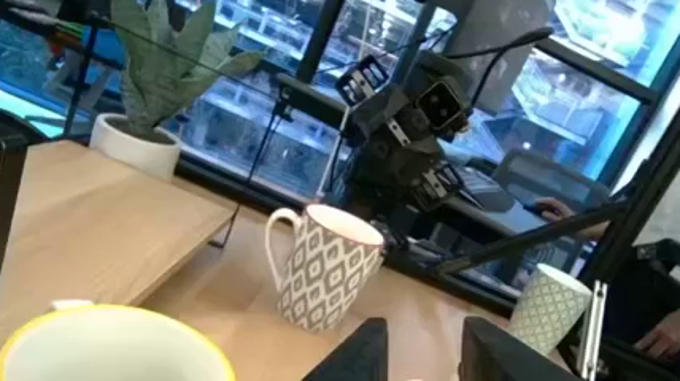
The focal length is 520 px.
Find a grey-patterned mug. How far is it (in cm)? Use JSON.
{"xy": [321, 265], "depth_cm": 48.6}
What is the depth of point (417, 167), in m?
0.579
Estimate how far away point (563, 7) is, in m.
3.195
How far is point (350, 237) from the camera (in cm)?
47.9
